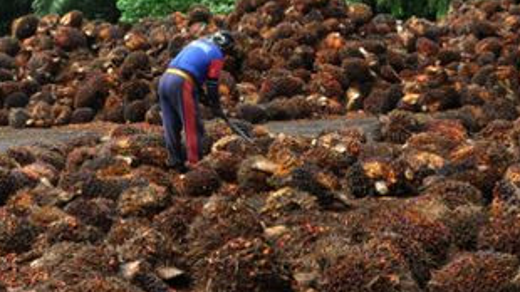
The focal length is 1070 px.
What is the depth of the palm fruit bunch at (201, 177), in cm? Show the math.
Edge pixels: (176, 183), (221, 183)
Physical size ≈ 38.6 cm
Size in pixels = 221 - 176 = 45 px
Distance = focal length × physical size / size in pixels = 1070 × 38.6 / 45 = 917.8 cm
